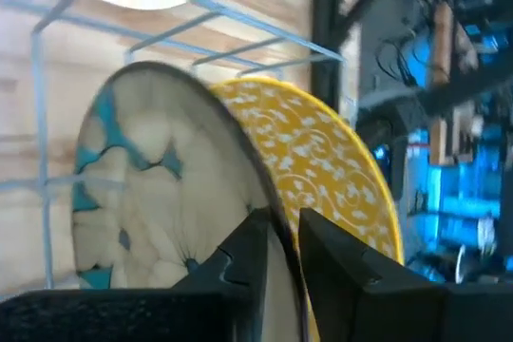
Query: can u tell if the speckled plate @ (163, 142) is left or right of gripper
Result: left
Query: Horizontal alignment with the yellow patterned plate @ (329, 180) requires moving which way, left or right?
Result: right
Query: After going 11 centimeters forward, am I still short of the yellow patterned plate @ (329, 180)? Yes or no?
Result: No.
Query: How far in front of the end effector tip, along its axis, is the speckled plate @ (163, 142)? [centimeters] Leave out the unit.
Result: 6.3
